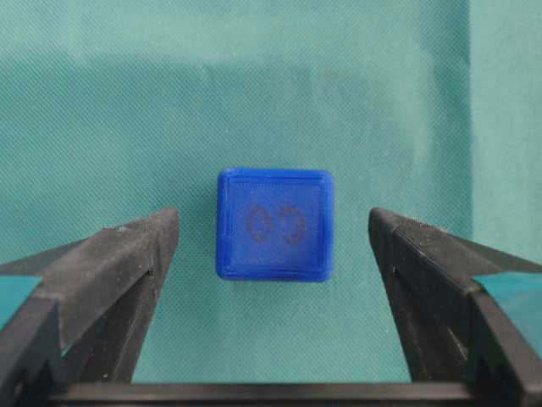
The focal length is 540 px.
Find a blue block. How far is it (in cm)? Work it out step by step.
Location: (273, 224)
Edge pixels: (217, 223), (334, 226)
Apparent size = sqrt((334 - 217)^2 + (226 - 223)^2) = 117 px
True size: about 3.9 cm
Depth = focal length * true size / apparent size = 540 * 3.9 / 117 = 18.0 cm
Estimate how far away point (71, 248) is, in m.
0.118
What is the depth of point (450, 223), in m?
0.220
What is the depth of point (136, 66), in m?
0.223
